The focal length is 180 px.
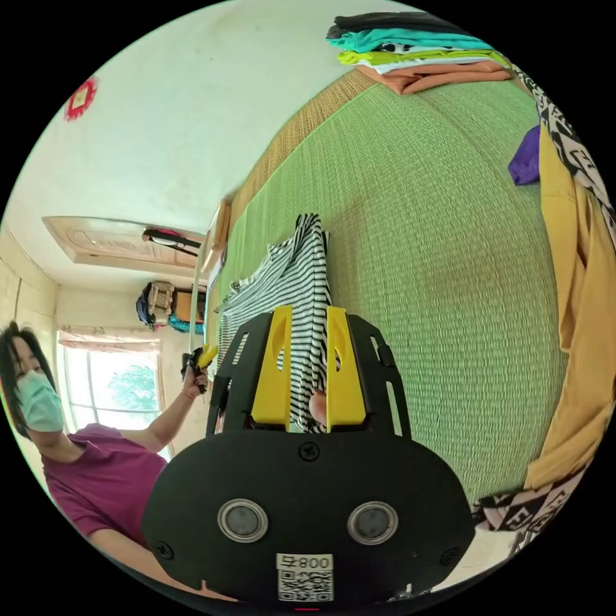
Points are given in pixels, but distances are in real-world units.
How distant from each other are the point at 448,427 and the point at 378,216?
0.902ft

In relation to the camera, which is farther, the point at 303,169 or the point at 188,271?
the point at 188,271

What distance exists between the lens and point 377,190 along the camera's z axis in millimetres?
221

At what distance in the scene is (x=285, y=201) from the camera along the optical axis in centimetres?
42.8

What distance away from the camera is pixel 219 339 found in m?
0.775

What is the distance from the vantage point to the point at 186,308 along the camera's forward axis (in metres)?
2.473

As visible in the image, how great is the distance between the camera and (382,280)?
21.4 cm

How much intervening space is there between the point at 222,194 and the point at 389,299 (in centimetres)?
117.9

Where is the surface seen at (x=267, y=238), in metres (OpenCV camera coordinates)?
(-0.117, -0.218, 0.489)

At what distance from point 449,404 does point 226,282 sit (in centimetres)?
88.5

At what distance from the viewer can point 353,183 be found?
0.259 meters

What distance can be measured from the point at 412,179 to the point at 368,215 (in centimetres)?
8.6

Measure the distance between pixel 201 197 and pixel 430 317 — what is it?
131.6 centimetres

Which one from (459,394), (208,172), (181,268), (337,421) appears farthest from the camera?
(181,268)

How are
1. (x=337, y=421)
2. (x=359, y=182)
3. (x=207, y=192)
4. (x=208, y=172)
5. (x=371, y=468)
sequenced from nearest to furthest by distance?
(x=371, y=468)
(x=337, y=421)
(x=359, y=182)
(x=208, y=172)
(x=207, y=192)

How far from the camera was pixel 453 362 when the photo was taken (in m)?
0.137

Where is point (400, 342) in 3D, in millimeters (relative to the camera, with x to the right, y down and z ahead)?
(107, 34, 187)

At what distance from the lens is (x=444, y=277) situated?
0.502 feet

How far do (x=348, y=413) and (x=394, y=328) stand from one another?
6.32 inches

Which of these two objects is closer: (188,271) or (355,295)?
(355,295)

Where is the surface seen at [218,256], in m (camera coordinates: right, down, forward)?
(-0.512, -0.322, 0.927)

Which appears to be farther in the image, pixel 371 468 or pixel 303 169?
pixel 303 169

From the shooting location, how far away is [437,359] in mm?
152
